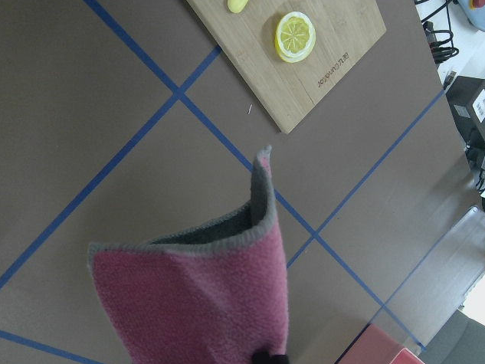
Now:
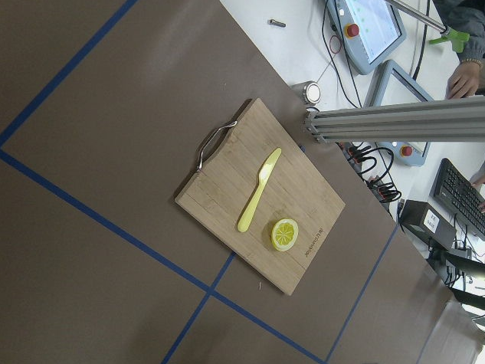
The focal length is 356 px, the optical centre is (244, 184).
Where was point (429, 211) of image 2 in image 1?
[483, 91]
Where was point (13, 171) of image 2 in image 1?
out of view
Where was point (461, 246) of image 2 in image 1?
out of view
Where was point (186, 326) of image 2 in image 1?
[139, 131]
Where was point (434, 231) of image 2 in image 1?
[481, 119]
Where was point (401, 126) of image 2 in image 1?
out of view
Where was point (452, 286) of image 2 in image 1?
[481, 193]
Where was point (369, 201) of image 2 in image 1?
[417, 41]
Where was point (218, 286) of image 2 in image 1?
[191, 90]
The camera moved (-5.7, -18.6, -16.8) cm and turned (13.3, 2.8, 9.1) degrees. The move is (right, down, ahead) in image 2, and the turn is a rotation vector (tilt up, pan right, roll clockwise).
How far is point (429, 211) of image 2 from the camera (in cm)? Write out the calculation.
Match in image 1: (483, 91)
Lens distortion: small
Corrected for the turn = (483, 91) rotated by (-13.3, -2.8, -9.1) degrees = (439, 144)
Disparity in y = 144 − 211 = -67 px
Pixels from centre = 144 − 184 = -40 px
Depth = (focal length × move down − pixels from centre × move ahead) / disparity = (356 × (-18.6) − (-40) × (-16.8)) / (-67) = (-6621.6 − 672) / (-67) = -7293.6 / (-67) = 108.9 cm
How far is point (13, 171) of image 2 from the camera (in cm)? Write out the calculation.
Match in image 1: out of view, so can't triangulate
Depth by eye ≈ 46.0 cm
